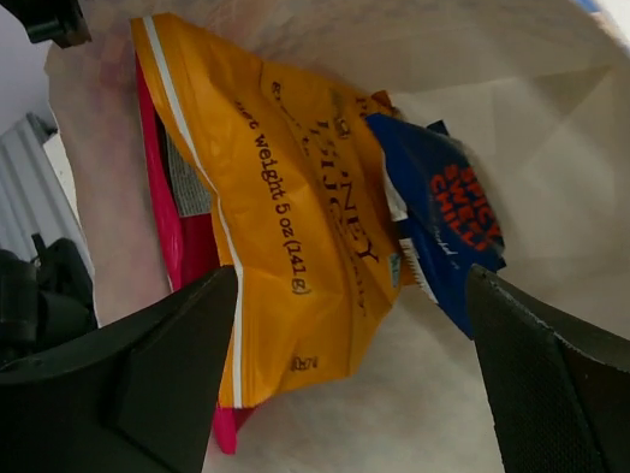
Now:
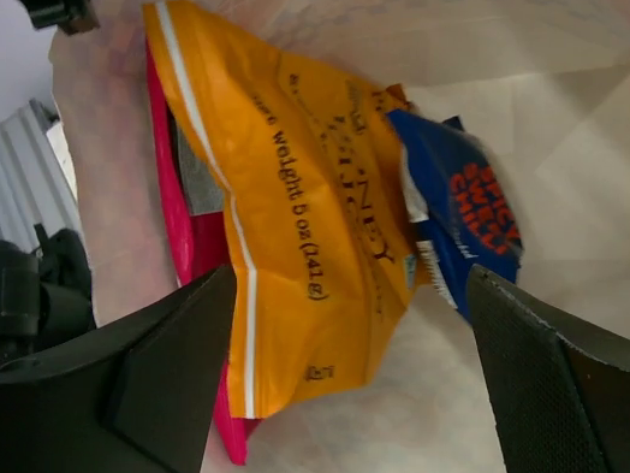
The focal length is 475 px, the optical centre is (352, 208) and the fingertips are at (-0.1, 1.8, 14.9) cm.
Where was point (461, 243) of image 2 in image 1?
[441, 240]
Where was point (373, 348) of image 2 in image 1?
[355, 340]
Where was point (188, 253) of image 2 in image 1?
[177, 252]
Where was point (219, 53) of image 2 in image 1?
[203, 63]
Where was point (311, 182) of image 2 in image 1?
[293, 182]
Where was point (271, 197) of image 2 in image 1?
[255, 198]
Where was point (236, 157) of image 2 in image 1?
[220, 159]
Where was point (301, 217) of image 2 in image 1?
[283, 215]
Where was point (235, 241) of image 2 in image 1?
[222, 240]
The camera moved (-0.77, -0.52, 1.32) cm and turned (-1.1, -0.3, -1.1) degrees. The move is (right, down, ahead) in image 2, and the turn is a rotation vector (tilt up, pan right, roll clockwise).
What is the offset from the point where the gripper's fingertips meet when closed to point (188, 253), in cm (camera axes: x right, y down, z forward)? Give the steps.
Same point in image 1: (177, 252)
Lens distortion: small
With the camera's turn undone = (177, 252) rotated by (1.1, 0.3, 1.1) degrees = (179, 239)
Disparity in y = 239 − 253 = -14 px
Pixels from centre = 239 − 208 = 31 px
Depth = (focal length × move down − pixels from centre × move ahead) ÷ disparity = (475 × (-0.52) − 31 × 1.32) ÷ (-14) = (-247 − 40.92) ÷ (-14) = -287.92 ÷ (-14) = 20.6 cm
Right of the camera = (x − centre x) × depth ÷ focal length = (188 − 352) × 20.6 ÷ 475 = -7.1 cm
Down from the camera = (y − centre y) × depth ÷ focal length = (253 − 208) × 20.6 ÷ 475 = 2.0 cm
Offset = (right, down, depth) − fingertips = (-7.1, 2.0, 20.6) − (-0.1, 1.8, 14.9) = (-7.0, 0.2, 5.7) cm
Between the fingers? no
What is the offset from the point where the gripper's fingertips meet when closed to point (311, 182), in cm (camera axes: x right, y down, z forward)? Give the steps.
Same point in image 1: (293, 182)
Lens distortion: small
With the camera's turn undone = (293, 182) rotated by (1.1, 0.3, 1.1) degrees = (296, 172)
Disparity in x = 296 − 311 = -15 px
Pixels from centre = 296 − 352 = -56 px
Depth = (focal length × move right − pixels from centre × move ahead) ÷ disparity = (475 × (-0.77) − (-56) × 1.32) ÷ (-15) = (-365.75 − (-73.92)) ÷ (-15) = -291.83 ÷ (-15) = 19.5 cm
Right of the camera = (x − centre x) × depth ÷ focal length = (311 − 352) × 19.5 ÷ 475 = -1.7 cm
Down from the camera = (y − centre y) × depth ÷ focal length = (182 − 208) × 19.5 ÷ 475 = -1.1 cm
Offset = (right, down, depth) − fingertips = (-1.7, -1.1, 19.5) − (-0.1, 1.8, 14.9) = (-1.6, -2.9, 4.6) cm
Between the fingers? no
